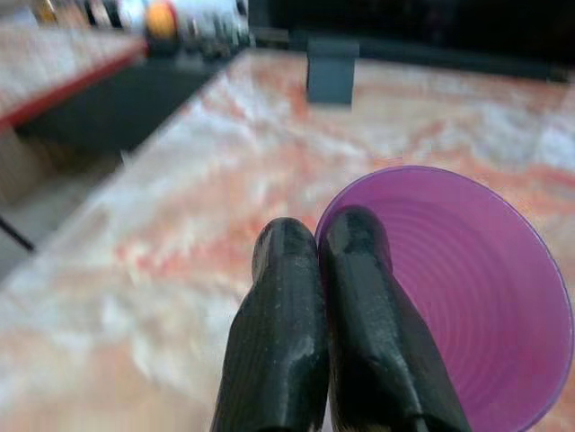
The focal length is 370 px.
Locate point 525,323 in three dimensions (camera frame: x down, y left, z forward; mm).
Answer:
(33, -70, 107)

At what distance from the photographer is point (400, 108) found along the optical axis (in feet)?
1.839

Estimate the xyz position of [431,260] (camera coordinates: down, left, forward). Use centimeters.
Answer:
(1.7, -5.1, 13.0)

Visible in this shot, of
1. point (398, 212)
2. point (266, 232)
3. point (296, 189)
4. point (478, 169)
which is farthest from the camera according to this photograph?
point (478, 169)

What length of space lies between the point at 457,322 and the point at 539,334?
0.99 inches

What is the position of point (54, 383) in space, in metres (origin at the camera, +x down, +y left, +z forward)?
(0.099, 0.135, 0.211)

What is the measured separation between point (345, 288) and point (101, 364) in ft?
0.697

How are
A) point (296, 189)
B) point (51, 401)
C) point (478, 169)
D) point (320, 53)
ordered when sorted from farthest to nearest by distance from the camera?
point (320, 53), point (478, 169), point (296, 189), point (51, 401)

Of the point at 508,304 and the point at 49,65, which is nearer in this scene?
the point at 508,304

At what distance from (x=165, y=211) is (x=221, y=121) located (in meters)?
0.193

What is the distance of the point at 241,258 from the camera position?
0.966 feet

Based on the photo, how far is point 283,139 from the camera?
45.8cm

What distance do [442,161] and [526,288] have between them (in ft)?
1.157

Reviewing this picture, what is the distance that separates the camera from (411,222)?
0.129 metres

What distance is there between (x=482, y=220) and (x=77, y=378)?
23.0cm

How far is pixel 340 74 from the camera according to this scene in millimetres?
535

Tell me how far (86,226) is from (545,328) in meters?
0.329

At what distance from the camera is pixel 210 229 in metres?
0.319

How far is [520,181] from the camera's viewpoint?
1.343ft

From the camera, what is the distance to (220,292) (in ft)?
0.878

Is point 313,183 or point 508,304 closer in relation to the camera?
point 508,304

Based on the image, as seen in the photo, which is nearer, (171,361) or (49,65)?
(171,361)

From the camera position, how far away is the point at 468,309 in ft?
0.401
